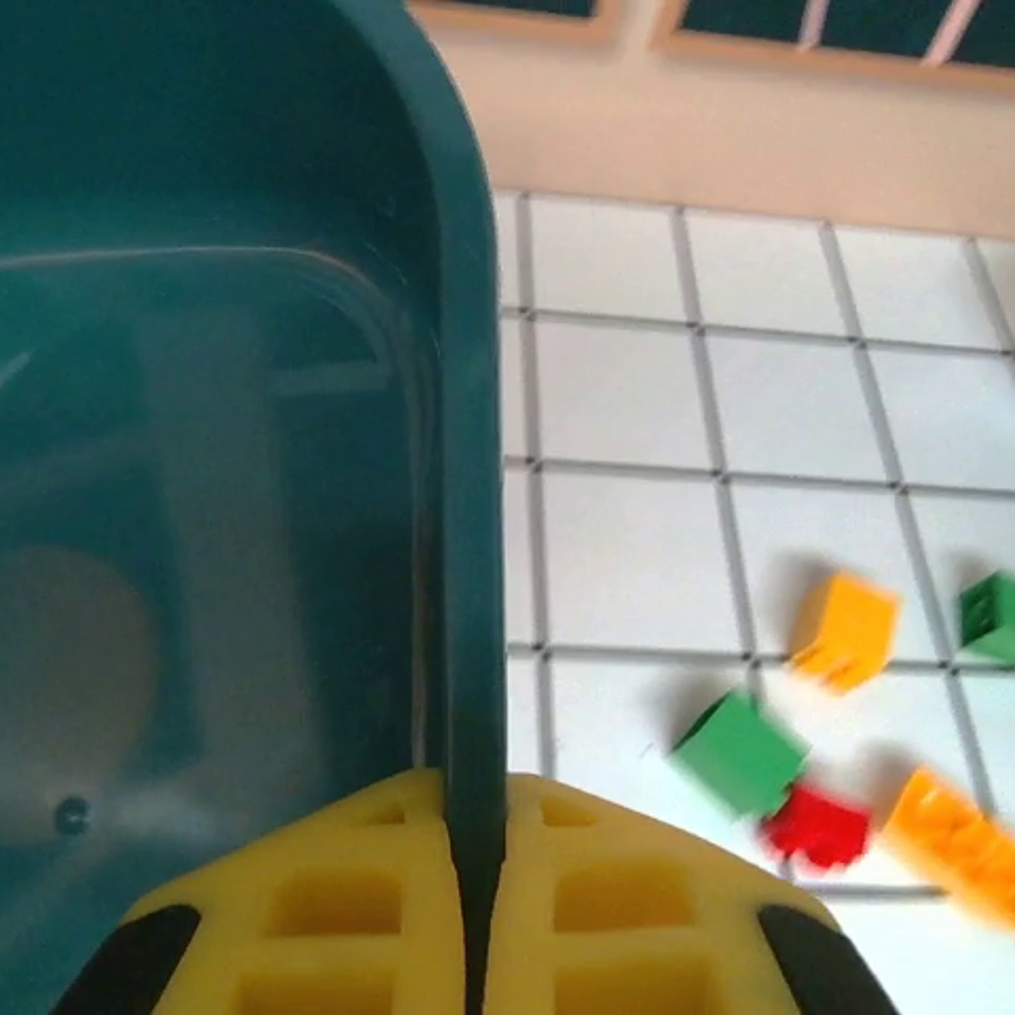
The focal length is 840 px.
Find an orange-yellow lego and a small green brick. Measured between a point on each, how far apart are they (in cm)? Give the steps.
Orange-yellow lego: at (954, 846), depth ~ 33.8 cm
Small green brick: at (734, 749), depth ~ 33.7 cm
Difference across the image ~ 10.0 cm
Depth difference = 33.8 - 33.7 = 0.1 cm
Total distance = sqrt(difference across the image**2 + depth difference**2) = sqrt(10.0**2 + 0.1**2) = 10.0 cm
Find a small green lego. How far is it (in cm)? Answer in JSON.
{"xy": [1007, 622], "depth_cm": 37.9}
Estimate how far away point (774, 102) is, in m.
0.46
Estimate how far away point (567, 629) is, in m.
0.39
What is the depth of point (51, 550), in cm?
16.0
